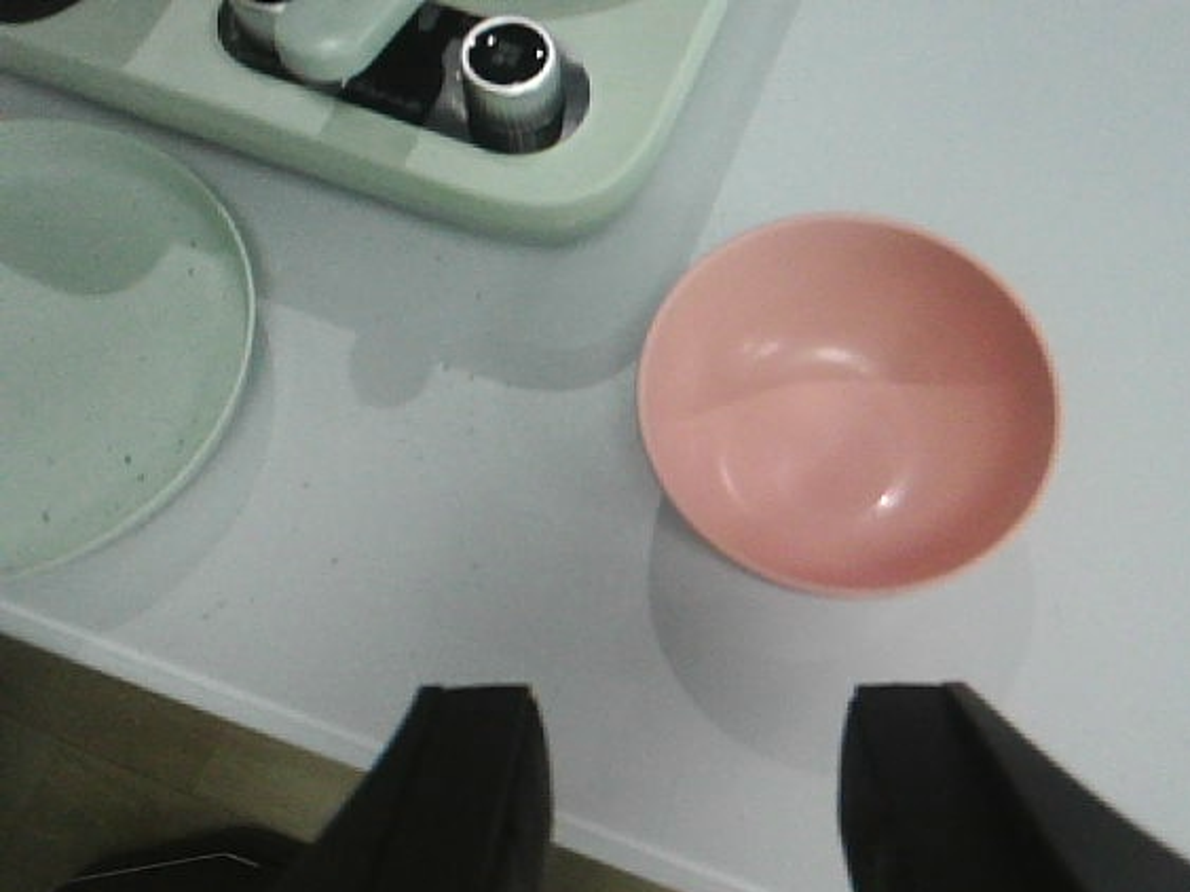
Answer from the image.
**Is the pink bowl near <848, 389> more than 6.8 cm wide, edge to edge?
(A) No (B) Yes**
(B)

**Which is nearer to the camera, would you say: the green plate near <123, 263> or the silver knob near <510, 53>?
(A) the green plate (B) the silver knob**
(B)

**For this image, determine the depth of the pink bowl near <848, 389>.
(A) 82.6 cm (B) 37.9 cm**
(B)

